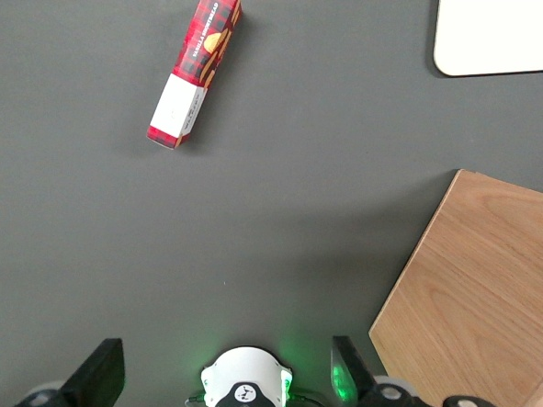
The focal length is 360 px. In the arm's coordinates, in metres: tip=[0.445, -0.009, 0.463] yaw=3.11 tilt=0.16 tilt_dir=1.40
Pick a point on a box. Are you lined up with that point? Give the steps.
Box: pixel (215, 18)
Going straight down, the gripper lands at: (248, 170)
Error right in the picture ≈ -0.035 m
Error up in the picture ≈ 0.206 m
Picture right, in the arm's axes = (cos(yaw), sin(yaw)) = (cos(3.11), sin(3.11)) = (-1.000, 0.032)
Picture up, in the arm's axes = (-sin(yaw), cos(yaw)) = (-0.032, -1.000)
Move = error right · picture right + error up · picture up = -0.035 · (-1.000, 0.032) + 0.206 · (-0.032, -1.000) = (0.028, -0.207) m
Goal = tip + move = (0.445, -0.009) + (0.028, -0.207) = (0.473, -0.216) m
Distance to move = √(0.028² + (-0.207)²) = 0.209 m
Lined up (within 0.02 m)? 0.209 ≥ 0.02, so no
